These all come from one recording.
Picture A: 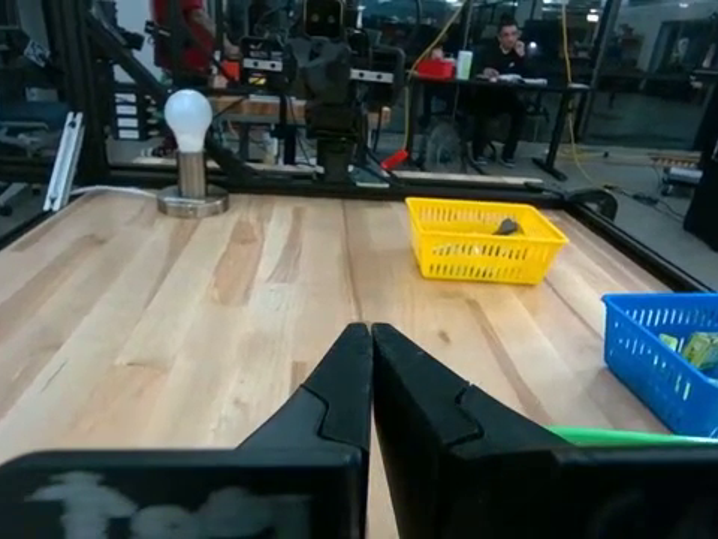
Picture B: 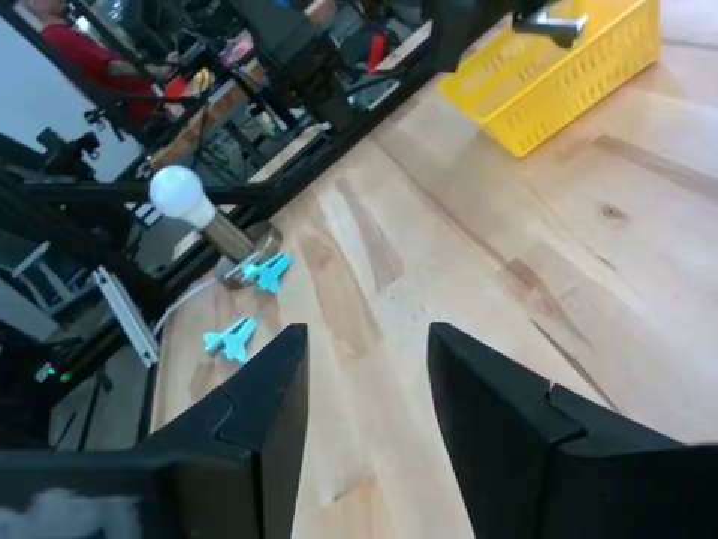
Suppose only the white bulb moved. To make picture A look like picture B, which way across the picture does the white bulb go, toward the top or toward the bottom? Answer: toward the bottom
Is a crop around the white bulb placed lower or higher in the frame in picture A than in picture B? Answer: higher
